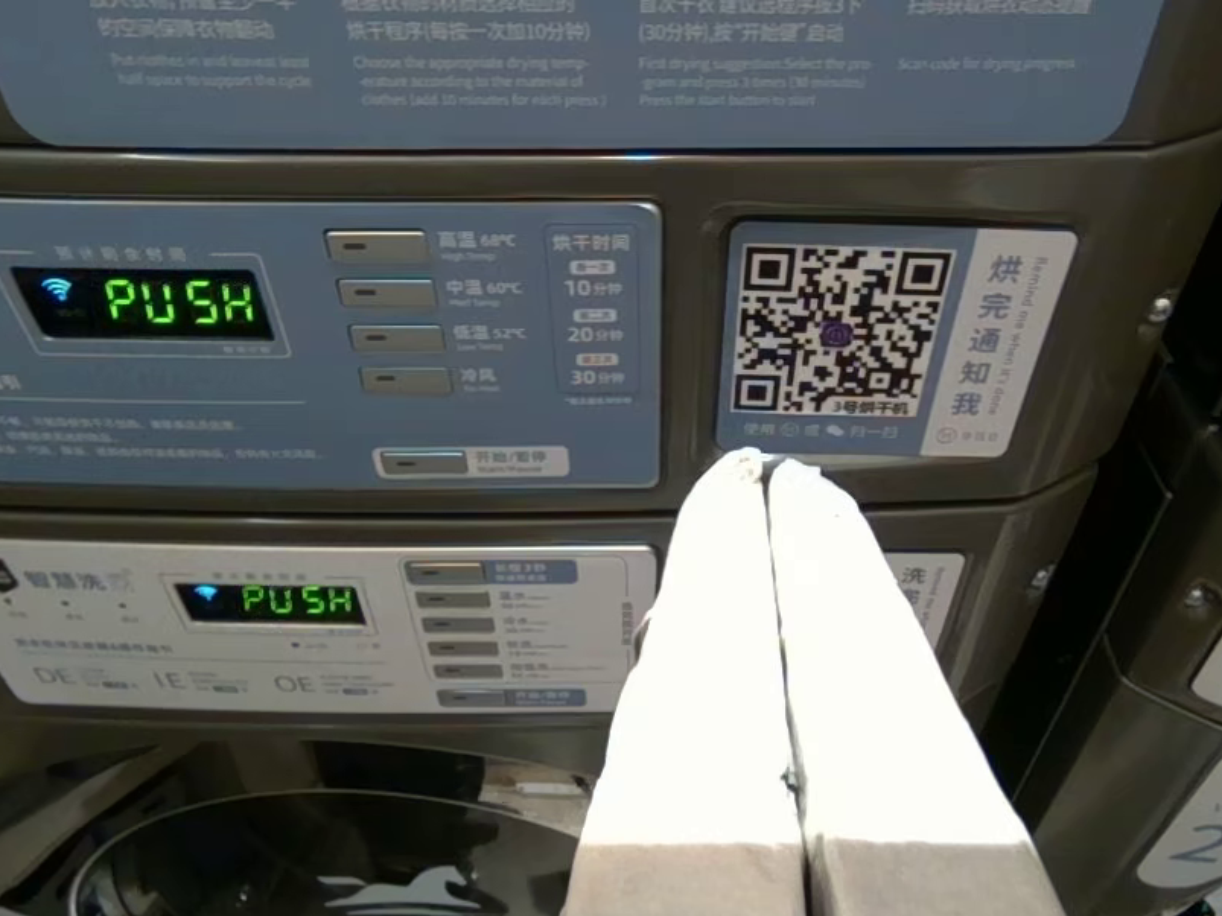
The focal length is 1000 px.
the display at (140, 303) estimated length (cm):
7.1
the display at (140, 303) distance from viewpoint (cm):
28.9
